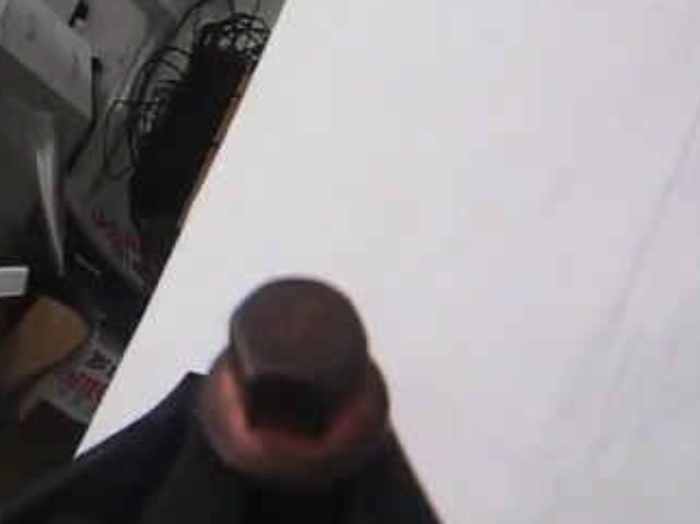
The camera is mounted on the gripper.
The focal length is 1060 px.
The estimated depth of pixel (228, 81) from the camera is one hundred forty-three centimetres.
The camera sees pixel (423, 455) at a depth of forty-five centimetres.
Of pixel (575, 380) and pixel (384, 46), the more distant from the viewpoint is pixel (384, 46).
Pixel (113, 483) appears at a camera distance of nineteen centimetres.
Checking pixel (200, 509) against pixel (380, 3), the one with less depth is pixel (200, 509).
